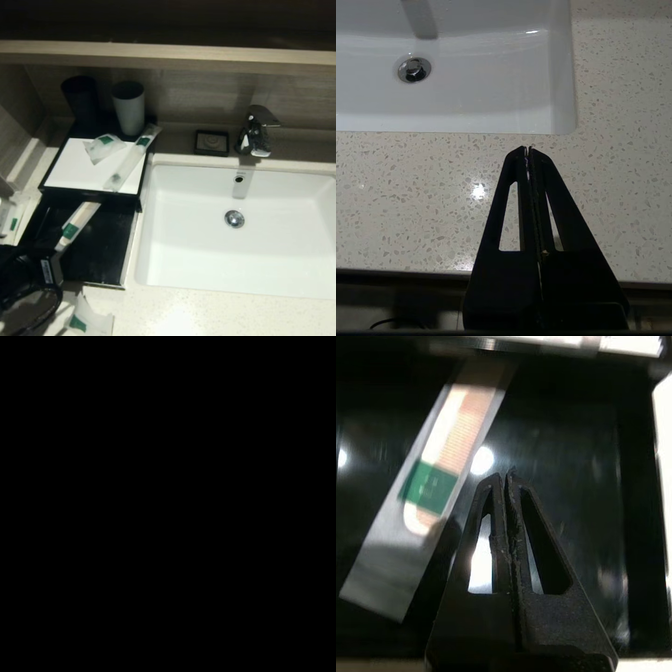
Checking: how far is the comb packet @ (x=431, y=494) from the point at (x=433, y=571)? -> ~0.046 m.
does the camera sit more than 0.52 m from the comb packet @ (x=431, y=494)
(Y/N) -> N.
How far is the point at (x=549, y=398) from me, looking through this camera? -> ~0.243 m.
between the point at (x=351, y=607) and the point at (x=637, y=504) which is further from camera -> The point at (x=637, y=504).
